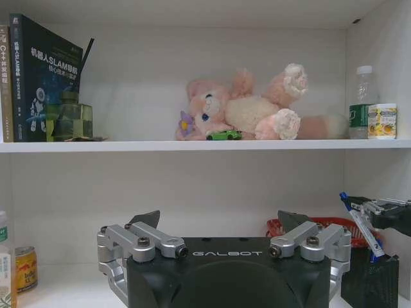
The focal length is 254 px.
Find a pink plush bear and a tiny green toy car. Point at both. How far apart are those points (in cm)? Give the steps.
Pink plush bear: pixel (244, 109), depth ≈ 60.8 cm
Tiny green toy car: pixel (226, 135), depth ≈ 55.5 cm
Difference in the image plane ≈ 8.2 cm
Depth difference = 60.8 − 55.5 = 5.3 cm
Total distance = √(difference in the image plane² + depth difference²) = √(8.2² + 5.3²) = 9.8 cm
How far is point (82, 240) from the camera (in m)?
0.718
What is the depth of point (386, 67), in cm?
58.4
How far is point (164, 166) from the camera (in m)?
0.721
